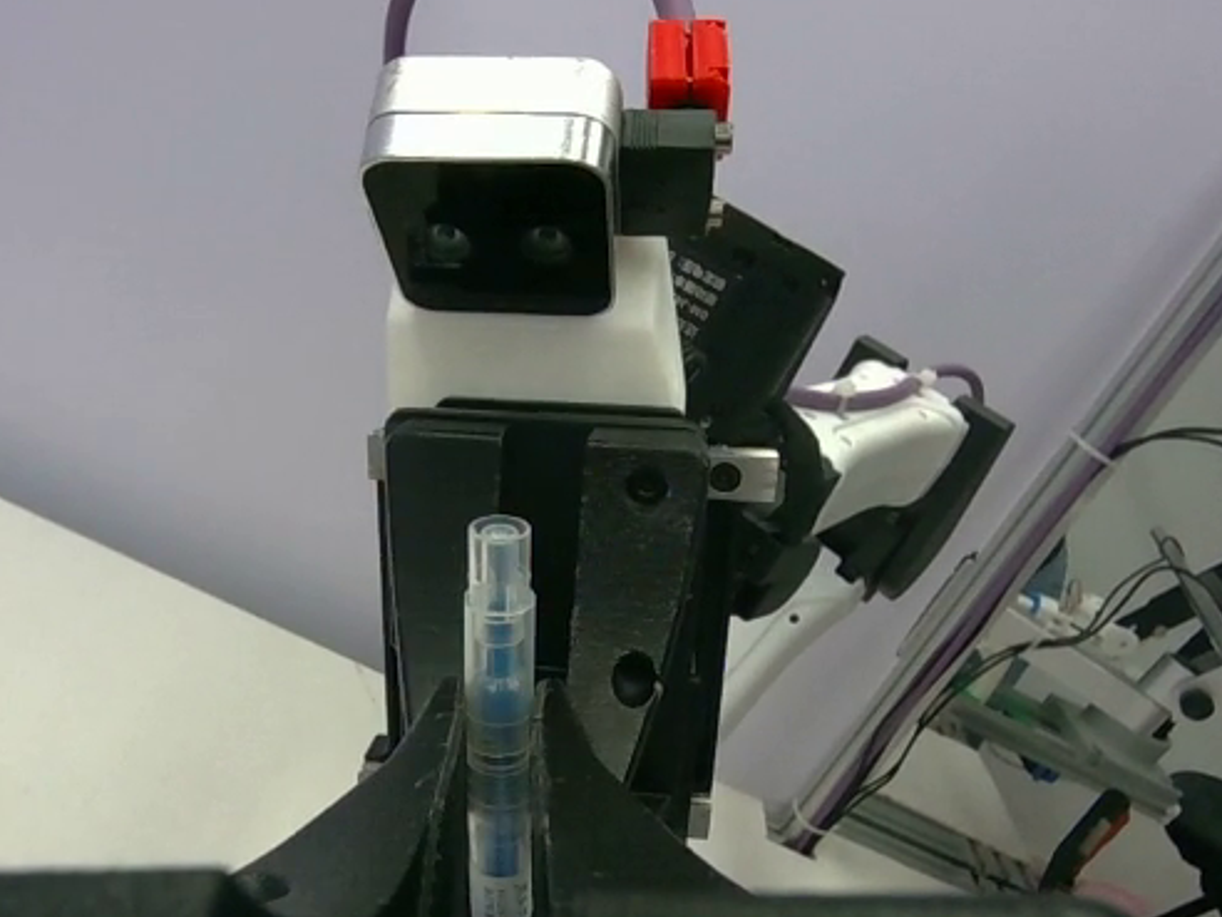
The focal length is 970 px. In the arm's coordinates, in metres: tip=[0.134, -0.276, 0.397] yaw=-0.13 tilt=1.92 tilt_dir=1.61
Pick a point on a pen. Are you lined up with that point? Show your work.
Pen: at (493, 652)
Where the gripper would land if lowered straight down: below the picture
Error right in the picture ≈ -0.009 m
Error up in the picture ≈ -0.010 m (measured parallel to the ground, though from here the point appears above the landing spot)
Picture right, in the arm's axes = (cos(yaw), sin(yaw)) = (cos(-0.13), sin(-0.13)) = (0.992, -0.130)
Picture up, in the arm's axes = (-sin(yaw), cos(yaw)) = (0.130, 0.992)
Move = error right * picture right + error up * picture up = -0.009 * (0.992, -0.130) + (-0.010) * (0.130, 0.992) = (-0.010, -0.009) m
Target = tip + move = (0.134, -0.276) + (-0.010, -0.009) = (0.124, -0.285) m
Distance to move = sqrt((-0.010)^2 + (-0.009)^2) = 0.013 m
Lined up (within 0.02 m)? 0.013 < 0.02, so yes
